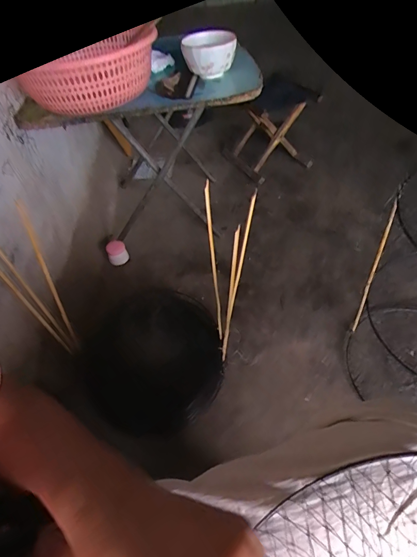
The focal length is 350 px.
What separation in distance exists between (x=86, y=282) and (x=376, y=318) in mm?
830

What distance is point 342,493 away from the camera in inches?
11.70

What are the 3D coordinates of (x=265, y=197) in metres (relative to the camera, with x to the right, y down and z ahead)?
(0.216, -0.311, 1.336)

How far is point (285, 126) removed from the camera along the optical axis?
134.4cm

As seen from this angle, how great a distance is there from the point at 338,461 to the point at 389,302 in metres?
0.77

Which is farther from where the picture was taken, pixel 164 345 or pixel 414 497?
pixel 164 345

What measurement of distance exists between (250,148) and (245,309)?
0.86 meters

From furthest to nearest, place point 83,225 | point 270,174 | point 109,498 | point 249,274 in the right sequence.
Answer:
point 270,174, point 83,225, point 249,274, point 109,498

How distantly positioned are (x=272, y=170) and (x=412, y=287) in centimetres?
70.0

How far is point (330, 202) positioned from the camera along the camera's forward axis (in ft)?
4.04

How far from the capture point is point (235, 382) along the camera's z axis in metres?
0.80

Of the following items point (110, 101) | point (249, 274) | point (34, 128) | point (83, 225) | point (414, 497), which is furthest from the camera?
point (83, 225)

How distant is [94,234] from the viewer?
1167mm

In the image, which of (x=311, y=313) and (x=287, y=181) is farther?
(x=287, y=181)

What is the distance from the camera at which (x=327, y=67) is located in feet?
4.95

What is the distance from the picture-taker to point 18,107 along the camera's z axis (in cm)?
94.1

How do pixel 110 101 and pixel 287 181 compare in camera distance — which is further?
pixel 287 181

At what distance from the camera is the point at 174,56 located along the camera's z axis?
1.00 metres

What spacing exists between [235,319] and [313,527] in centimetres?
61.3

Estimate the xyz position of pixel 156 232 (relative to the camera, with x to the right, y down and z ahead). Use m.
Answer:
(-0.172, -0.151, 1.145)

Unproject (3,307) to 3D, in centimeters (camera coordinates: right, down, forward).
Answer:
(-35.9, 5.1, 61.0)

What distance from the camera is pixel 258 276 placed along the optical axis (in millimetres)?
1029

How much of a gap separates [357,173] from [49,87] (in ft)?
3.66
